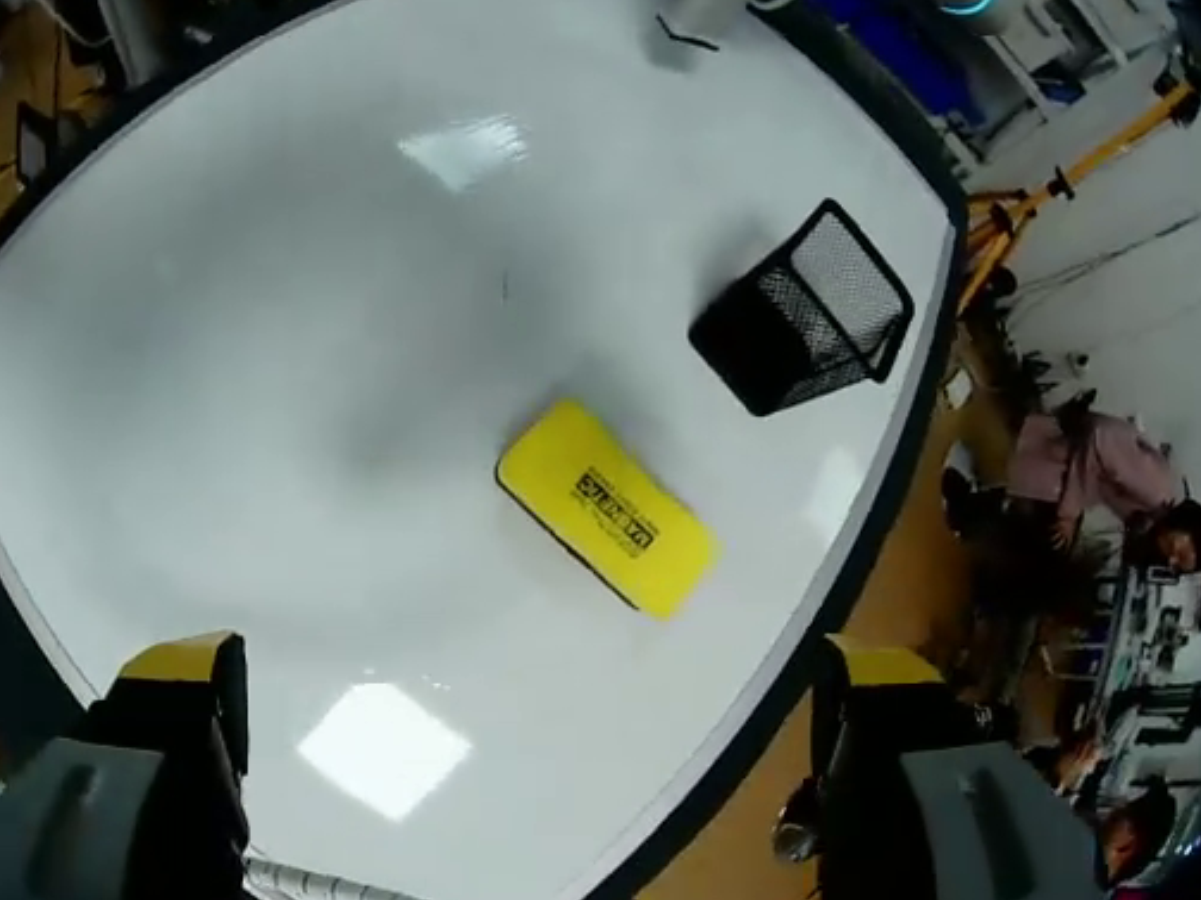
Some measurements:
In a per-half count of items, which half's total, right or left, does the holder at (801, 310) not add to? Left
Would rotating the camera to the right push the holder at (801, 310) further from the centre of view? No
